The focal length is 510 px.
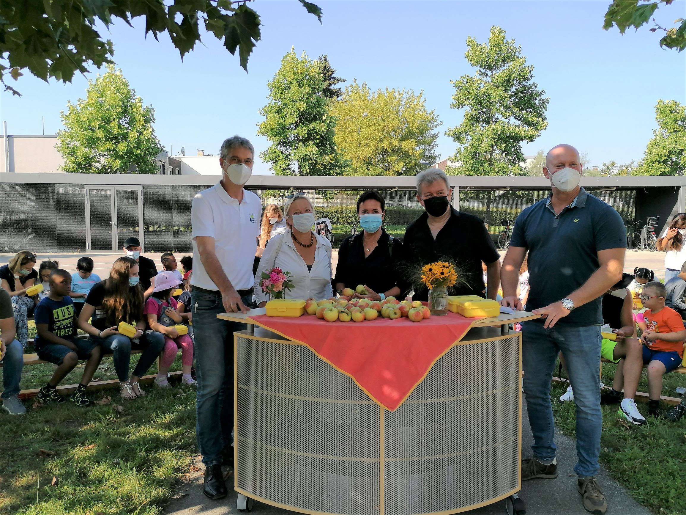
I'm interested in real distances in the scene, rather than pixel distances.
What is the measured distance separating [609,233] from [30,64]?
11.5 ft

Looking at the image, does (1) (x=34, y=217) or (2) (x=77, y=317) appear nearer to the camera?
(2) (x=77, y=317)

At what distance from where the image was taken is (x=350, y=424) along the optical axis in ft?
9.61

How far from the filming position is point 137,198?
1955 cm

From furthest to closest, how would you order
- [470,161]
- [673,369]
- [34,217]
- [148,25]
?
1. [470,161]
2. [34,217]
3. [673,369]
4. [148,25]

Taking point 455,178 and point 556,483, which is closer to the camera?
point 556,483

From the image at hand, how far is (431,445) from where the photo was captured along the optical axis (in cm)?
293

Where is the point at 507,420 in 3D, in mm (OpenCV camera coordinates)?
(1017, 1005, 3162)

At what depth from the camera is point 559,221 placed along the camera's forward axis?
3400mm

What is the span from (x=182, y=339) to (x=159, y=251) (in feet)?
48.8

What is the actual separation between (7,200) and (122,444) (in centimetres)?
1873

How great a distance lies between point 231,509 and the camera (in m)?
3.26

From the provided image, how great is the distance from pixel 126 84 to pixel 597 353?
33.6 meters

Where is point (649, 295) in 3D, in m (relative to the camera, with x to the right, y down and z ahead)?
(3.08, 0.38, 5.16)

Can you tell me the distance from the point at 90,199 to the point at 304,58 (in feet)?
43.8

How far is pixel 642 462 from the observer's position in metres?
3.87

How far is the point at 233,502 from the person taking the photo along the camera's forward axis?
334 centimetres

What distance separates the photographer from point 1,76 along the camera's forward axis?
3.14 m

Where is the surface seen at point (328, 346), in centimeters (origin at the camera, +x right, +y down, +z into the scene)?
(-8, 50, 286)

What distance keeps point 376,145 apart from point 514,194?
1404cm

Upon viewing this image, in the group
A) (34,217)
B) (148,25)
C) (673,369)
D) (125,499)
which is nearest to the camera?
(148,25)

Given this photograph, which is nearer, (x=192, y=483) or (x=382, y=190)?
(x=192, y=483)

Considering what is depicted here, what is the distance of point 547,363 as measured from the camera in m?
3.58
